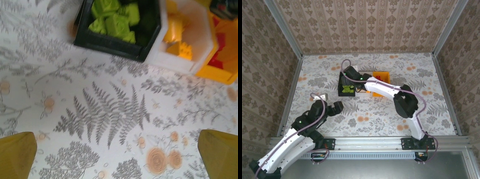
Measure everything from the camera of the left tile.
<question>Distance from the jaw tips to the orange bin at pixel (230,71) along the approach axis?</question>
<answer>278 mm</answer>
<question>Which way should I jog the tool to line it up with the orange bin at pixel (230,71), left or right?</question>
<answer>right</answer>
